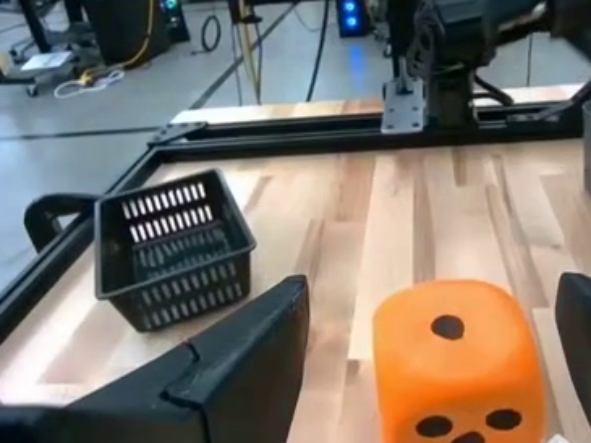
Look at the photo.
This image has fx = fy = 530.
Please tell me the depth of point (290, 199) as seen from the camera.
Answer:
Relative to the camera, point (290, 199) sits at a depth of 55.9 cm.
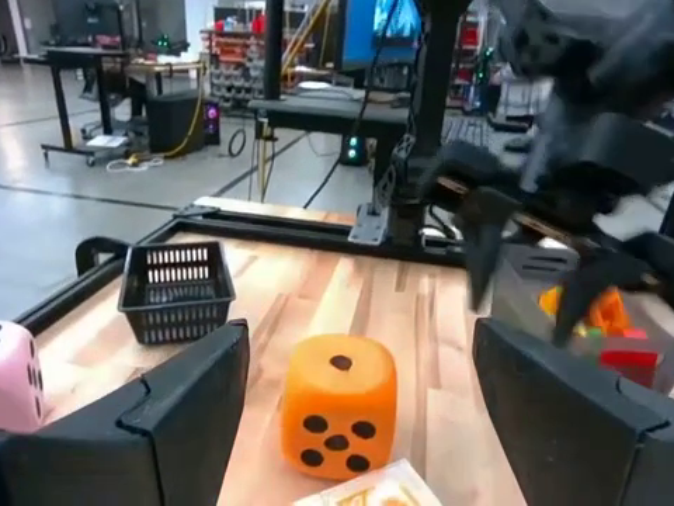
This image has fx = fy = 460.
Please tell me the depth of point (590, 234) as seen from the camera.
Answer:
Relative to the camera, point (590, 234) sits at a depth of 32.3 cm.
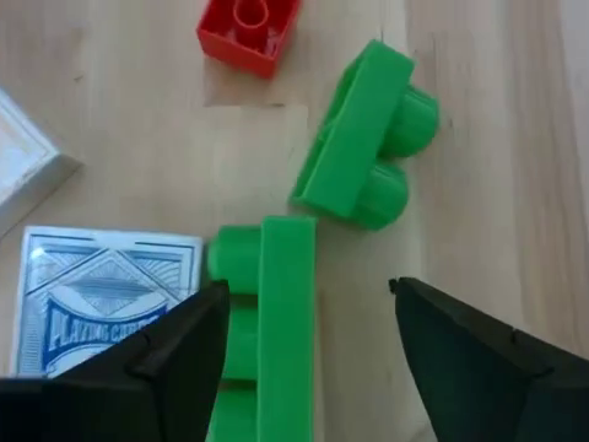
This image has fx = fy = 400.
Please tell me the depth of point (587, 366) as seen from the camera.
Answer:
Relative to the camera, point (587, 366) sits at a depth of 6.3 cm.
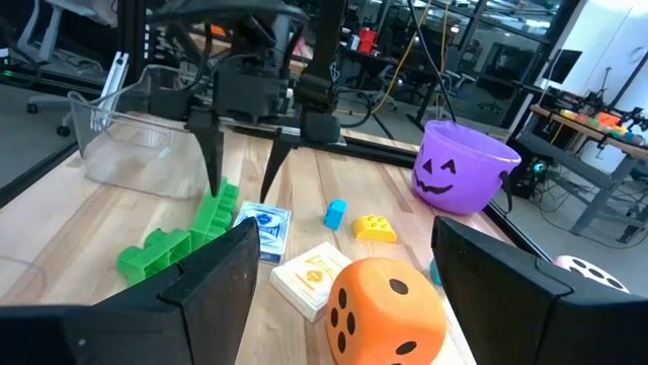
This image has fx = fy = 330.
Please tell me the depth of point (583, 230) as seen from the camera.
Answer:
Relative to the camera, point (583, 230) sits at a depth of 290.6 cm.
